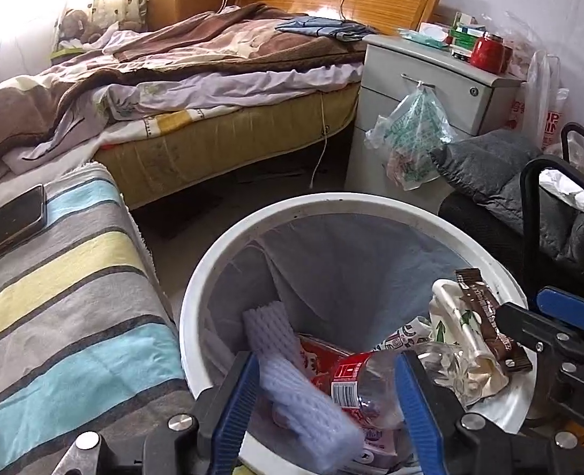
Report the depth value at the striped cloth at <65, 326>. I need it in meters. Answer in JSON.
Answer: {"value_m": 0.176}
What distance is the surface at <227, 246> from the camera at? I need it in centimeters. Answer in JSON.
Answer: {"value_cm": 23.4}
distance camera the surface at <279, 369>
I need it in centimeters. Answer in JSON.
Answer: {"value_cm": 24.1}
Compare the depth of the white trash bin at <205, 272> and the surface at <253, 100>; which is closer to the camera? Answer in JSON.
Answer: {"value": "white trash bin at <205, 272>"}
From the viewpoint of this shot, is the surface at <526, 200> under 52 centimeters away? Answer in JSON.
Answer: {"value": true}
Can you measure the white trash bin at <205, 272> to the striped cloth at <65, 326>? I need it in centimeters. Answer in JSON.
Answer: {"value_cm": 10.7}
